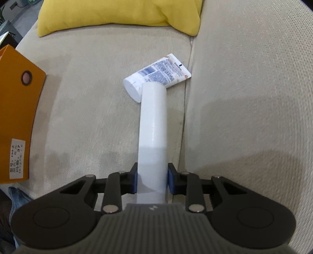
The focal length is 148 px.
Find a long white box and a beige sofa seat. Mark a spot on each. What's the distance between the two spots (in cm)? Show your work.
Long white box: at (153, 125), depth ~ 13.3 cm
Beige sofa seat: at (93, 97), depth ~ 22.2 cm
Difference in the image plane ~ 11.2 cm
Depth difference = 22.2 - 13.3 = 8.9 cm
Total distance = sqrt(difference in the image plane**2 + depth difference**2) = sqrt(11.2**2 + 8.9**2) = 14.3 cm
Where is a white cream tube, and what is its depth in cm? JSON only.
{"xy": [158, 75], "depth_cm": 19.6}
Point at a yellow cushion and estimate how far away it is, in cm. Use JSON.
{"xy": [117, 15], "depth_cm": 22.6}
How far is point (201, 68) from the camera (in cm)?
19.5
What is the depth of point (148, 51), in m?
0.242
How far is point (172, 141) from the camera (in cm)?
20.9
